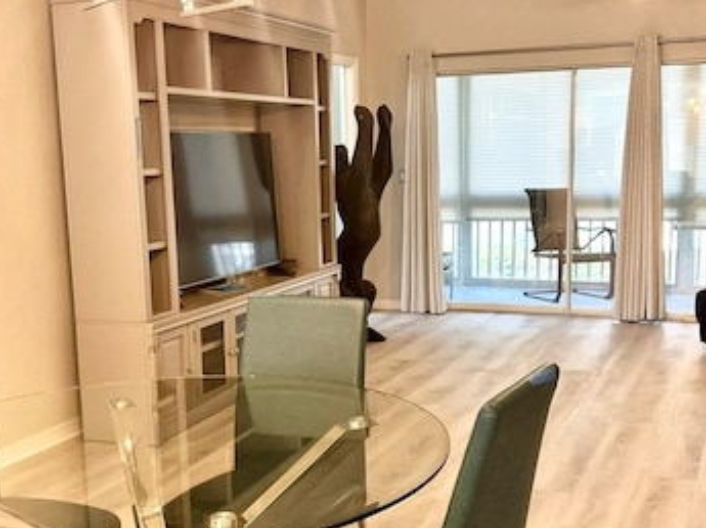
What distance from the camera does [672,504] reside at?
343 centimetres

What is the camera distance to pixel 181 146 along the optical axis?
4.66 m

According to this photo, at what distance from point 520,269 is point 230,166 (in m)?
3.34

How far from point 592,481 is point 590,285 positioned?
3.89 meters

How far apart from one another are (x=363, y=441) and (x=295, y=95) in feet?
12.2

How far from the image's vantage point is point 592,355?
5.99 metres

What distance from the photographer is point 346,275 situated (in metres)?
6.54

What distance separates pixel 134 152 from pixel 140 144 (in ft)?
0.16

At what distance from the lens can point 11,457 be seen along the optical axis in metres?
2.32

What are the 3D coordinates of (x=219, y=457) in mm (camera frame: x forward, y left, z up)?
(2292, 338, -491)

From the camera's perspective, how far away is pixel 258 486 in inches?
81.4

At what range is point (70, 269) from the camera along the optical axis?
4312mm

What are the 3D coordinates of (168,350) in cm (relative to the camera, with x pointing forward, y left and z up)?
(426, 87, -41)

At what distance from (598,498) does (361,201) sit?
10.9ft

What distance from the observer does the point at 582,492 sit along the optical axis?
358 cm

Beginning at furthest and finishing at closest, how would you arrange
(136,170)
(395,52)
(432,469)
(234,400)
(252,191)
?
(395,52) > (252,191) > (136,170) > (234,400) > (432,469)

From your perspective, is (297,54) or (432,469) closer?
(432,469)

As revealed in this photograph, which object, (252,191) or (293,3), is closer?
(252,191)

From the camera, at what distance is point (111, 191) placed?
13.5 ft

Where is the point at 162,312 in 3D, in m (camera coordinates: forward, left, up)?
(4.32, 0.90, -0.23)

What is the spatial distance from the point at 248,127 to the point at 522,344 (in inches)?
95.8

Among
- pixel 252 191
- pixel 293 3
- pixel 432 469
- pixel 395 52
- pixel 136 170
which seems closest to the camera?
pixel 432 469

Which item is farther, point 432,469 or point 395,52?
point 395,52
